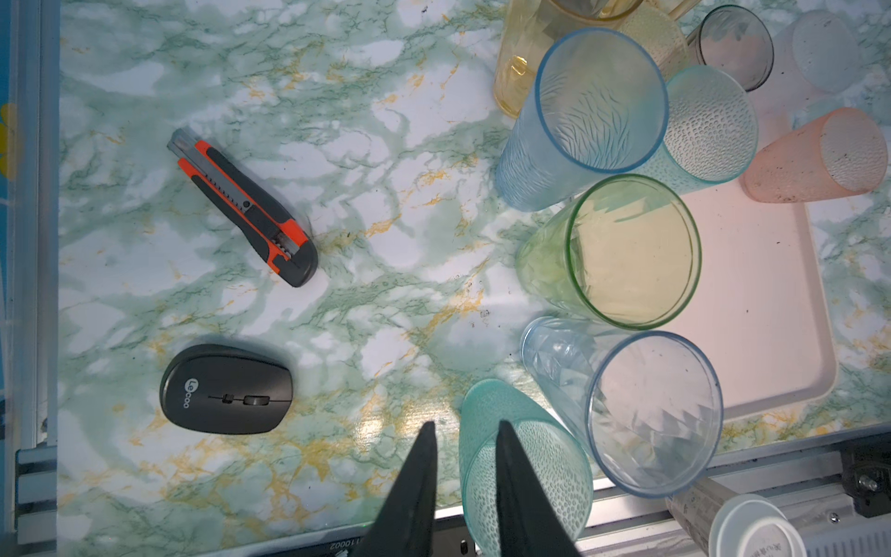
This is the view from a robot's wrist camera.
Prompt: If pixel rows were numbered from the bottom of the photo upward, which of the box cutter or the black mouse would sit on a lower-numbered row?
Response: the black mouse

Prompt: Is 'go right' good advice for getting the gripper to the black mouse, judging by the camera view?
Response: no

